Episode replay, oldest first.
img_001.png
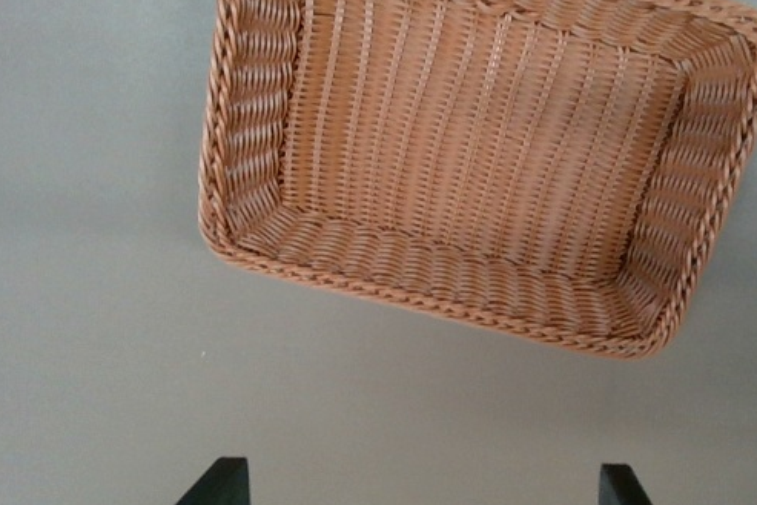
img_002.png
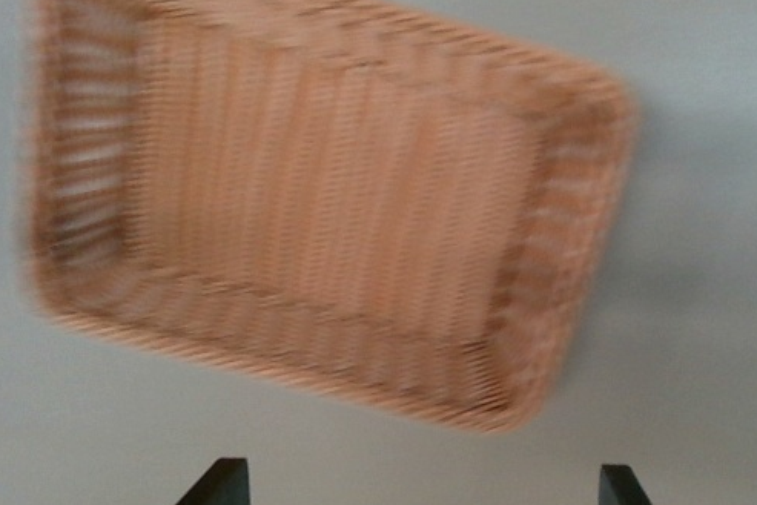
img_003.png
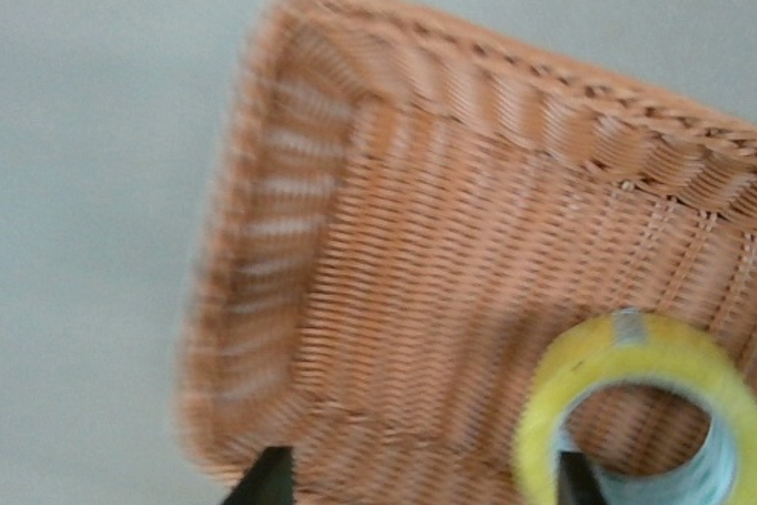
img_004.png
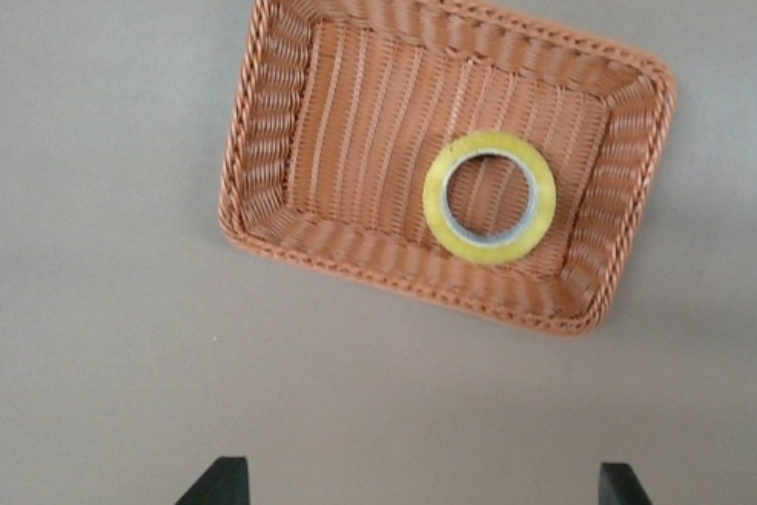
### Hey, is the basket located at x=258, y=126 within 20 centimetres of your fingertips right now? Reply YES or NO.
NO

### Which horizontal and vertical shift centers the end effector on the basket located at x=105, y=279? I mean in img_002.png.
Left: 23.5 centimetres, up: 3.4 centimetres

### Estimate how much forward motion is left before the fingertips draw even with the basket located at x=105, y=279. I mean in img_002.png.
24.5 centimetres

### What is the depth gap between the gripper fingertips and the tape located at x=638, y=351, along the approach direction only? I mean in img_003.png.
9.5 centimetres

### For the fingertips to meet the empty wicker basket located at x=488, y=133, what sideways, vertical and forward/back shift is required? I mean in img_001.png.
Right: 2.9 centimetres, up: 13.8 centimetres, forward: 28.6 centimetres

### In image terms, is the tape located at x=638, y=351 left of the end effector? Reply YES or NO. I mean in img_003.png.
NO

